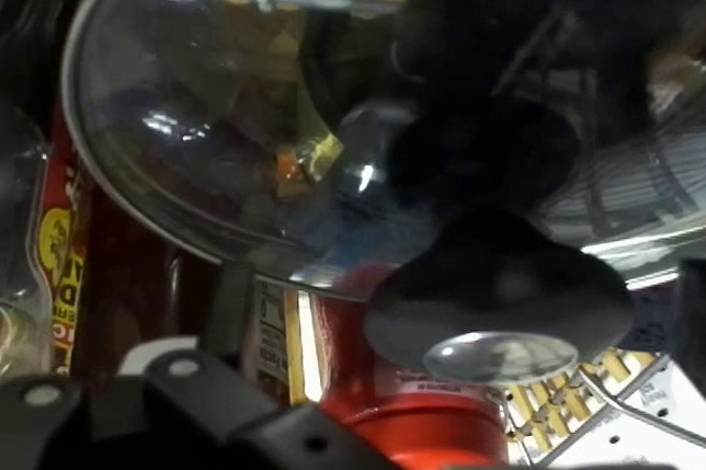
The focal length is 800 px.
**What width must the gripper clear to close on the black knob at [499, 288]?
A: 40 mm B: 24 mm**
A

**Work out how far the black knob at [499, 288] is from the camera's viewpoint.
A: 149 mm B: 299 mm C: 211 mm**
A

